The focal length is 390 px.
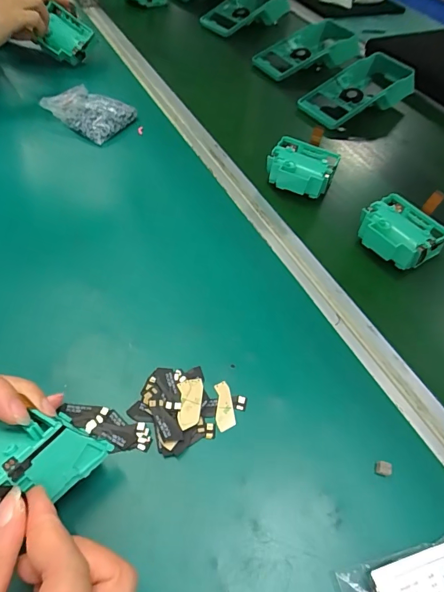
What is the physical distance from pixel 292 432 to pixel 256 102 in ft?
2.174

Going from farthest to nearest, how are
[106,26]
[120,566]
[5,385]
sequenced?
[106,26] → [5,385] → [120,566]

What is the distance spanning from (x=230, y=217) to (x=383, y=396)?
23.6 cm

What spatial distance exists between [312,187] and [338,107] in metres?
0.215

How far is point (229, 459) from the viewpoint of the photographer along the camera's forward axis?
278 millimetres

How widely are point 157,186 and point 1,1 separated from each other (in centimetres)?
32.2

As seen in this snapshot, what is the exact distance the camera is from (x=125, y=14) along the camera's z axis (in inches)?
32.09

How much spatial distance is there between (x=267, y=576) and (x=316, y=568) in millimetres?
31

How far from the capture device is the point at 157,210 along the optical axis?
45.2 cm

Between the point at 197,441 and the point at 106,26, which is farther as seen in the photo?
the point at 106,26

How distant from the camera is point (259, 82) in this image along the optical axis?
69.4cm

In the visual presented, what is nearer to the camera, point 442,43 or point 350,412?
point 350,412

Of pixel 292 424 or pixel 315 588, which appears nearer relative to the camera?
pixel 315 588

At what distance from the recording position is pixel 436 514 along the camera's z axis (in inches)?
10.39

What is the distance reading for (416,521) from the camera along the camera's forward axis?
0.853 feet

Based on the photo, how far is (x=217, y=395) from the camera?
303 mm

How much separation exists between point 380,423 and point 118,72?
0.609 m

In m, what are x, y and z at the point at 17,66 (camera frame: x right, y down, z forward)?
(-0.312, -0.350, 0.601)

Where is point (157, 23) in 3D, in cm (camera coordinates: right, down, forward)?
(-12.8, -54.3, 78.4)

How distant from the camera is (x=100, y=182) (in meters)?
0.468

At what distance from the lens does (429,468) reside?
0.935ft

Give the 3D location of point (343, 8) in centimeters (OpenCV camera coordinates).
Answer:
(25.3, -59.7, 81.7)

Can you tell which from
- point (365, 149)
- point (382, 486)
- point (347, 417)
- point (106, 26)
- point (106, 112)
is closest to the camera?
point (382, 486)
